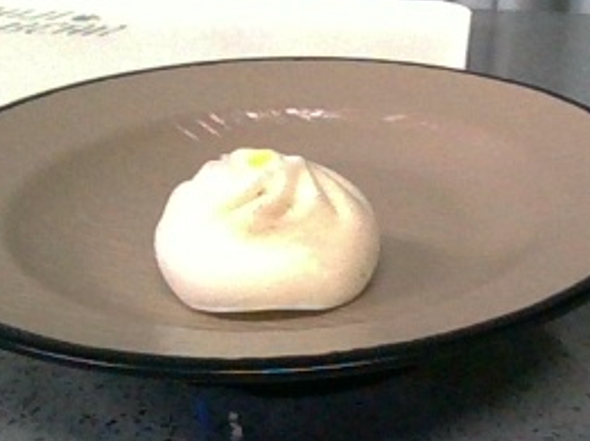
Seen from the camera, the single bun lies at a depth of 22.3 cm.
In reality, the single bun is 5.8 cm wide.
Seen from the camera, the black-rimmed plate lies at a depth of 31.5 cm.
